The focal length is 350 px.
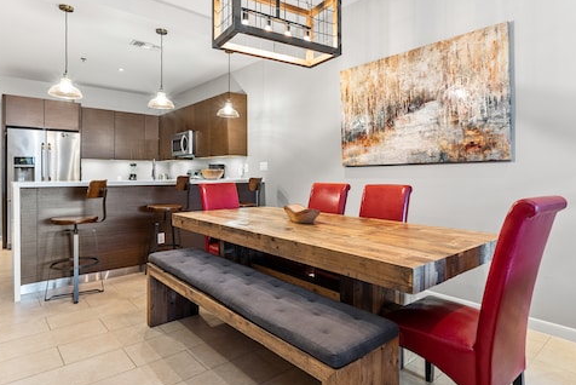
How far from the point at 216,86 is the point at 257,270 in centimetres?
453

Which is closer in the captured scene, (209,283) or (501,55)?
(209,283)

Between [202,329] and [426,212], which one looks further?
[426,212]

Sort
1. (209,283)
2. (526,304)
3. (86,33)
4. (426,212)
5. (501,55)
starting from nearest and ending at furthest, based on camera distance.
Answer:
(526,304) < (209,283) < (501,55) < (426,212) < (86,33)

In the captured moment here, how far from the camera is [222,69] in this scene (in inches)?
223

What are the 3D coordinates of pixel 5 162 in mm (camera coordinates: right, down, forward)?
(-4484, -483, 5562)

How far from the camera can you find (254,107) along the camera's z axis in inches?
207

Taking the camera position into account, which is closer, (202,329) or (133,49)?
(202,329)

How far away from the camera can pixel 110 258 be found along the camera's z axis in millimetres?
3872

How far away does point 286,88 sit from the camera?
4621 millimetres

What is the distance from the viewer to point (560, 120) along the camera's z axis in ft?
7.67

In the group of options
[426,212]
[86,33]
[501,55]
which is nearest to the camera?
[501,55]

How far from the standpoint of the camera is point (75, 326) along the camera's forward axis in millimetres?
2680

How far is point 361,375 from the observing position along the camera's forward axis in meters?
1.31

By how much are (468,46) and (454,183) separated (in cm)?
111

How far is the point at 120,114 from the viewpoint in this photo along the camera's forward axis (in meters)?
6.75

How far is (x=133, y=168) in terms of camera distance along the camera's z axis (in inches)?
289

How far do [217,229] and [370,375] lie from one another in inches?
48.7

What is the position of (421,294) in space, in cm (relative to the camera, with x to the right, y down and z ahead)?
(125, 95, 329)

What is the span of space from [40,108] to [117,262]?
3.61m

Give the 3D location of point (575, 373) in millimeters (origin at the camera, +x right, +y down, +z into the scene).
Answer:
(1626, 1018, 2003)

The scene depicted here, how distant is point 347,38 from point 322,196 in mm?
1870

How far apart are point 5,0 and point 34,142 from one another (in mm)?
2952
